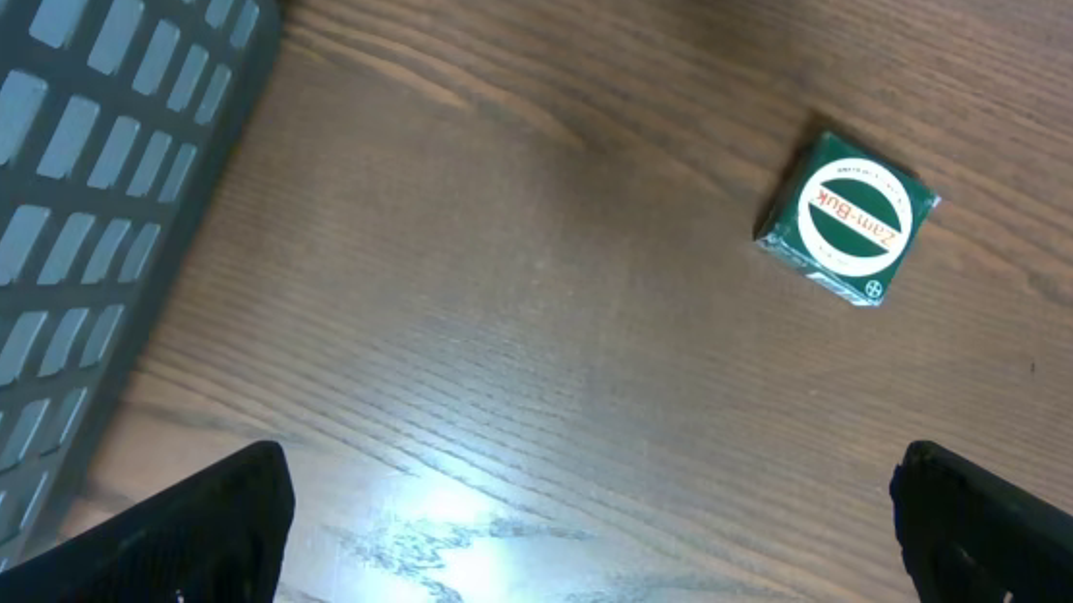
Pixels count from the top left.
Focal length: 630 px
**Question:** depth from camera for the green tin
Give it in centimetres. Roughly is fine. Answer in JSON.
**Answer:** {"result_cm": 30}

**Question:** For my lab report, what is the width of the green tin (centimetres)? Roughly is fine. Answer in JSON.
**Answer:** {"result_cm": 6}

